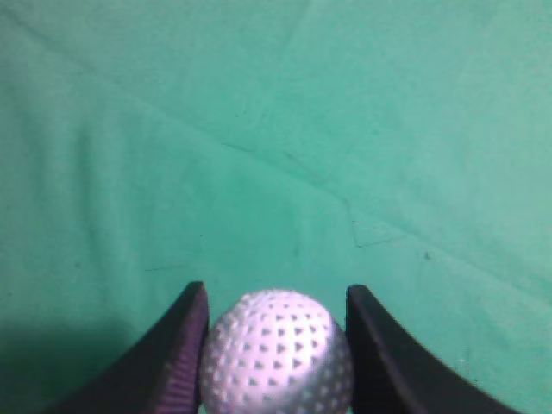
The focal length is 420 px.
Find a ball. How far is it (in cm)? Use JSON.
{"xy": [277, 357], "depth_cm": 9.2}
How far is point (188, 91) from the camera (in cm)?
26.9
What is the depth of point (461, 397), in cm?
6.8
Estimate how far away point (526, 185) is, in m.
0.27
